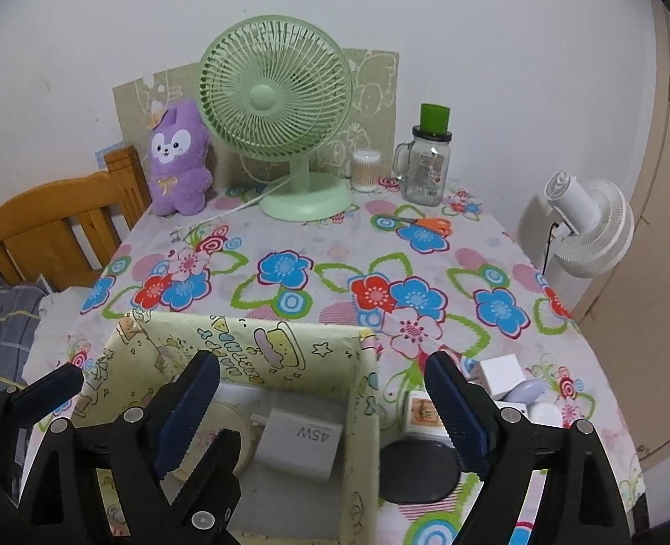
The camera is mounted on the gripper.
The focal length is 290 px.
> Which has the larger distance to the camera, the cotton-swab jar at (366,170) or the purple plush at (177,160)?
the cotton-swab jar
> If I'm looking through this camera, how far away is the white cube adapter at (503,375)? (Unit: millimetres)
approx. 229 mm
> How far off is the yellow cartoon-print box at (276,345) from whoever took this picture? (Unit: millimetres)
approx. 194 mm
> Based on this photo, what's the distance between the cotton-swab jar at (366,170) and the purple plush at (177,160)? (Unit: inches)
approx. 14 in
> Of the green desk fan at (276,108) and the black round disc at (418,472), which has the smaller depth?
the black round disc
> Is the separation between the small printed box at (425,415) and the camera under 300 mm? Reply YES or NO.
YES
